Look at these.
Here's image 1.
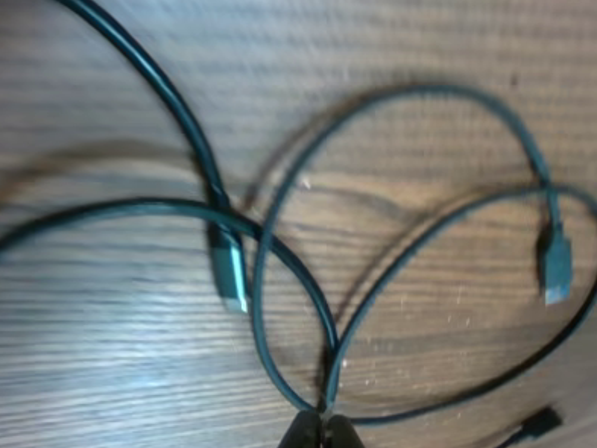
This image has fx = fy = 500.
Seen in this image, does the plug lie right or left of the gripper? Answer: Right
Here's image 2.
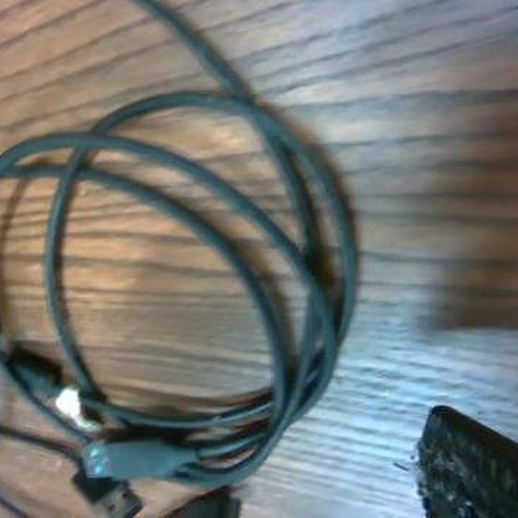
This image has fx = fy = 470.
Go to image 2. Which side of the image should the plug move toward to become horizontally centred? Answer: Right
